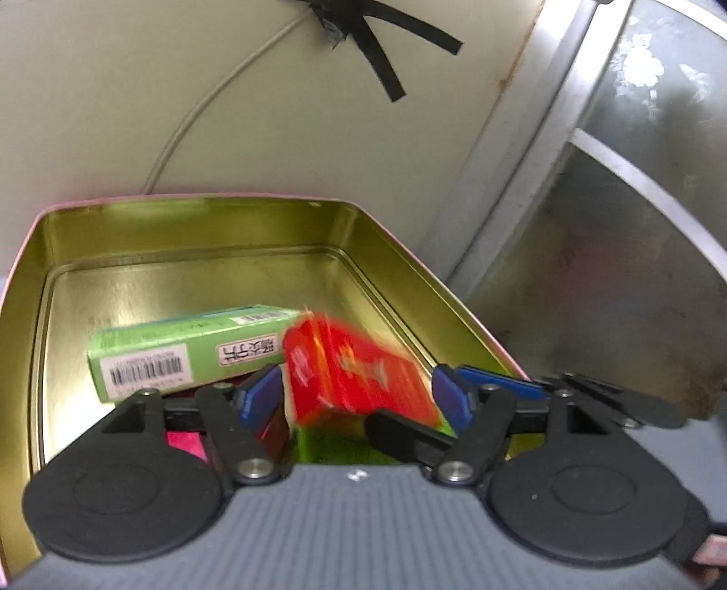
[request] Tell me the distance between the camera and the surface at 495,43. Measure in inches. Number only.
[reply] 10.9
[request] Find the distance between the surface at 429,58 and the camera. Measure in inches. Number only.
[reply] 10.2
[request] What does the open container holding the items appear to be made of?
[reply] Shiny, gold-coloured metal
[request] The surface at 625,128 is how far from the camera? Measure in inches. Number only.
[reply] 10.4
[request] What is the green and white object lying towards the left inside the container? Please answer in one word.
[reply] Box
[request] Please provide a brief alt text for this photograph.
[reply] Robotic gripper above a container of packaged items
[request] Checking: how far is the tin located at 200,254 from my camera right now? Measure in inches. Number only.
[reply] 10.5
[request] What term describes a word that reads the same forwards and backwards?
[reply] A palindrome
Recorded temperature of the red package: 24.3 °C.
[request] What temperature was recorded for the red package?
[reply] The recorded temperature of the red package was 24.3 °C.
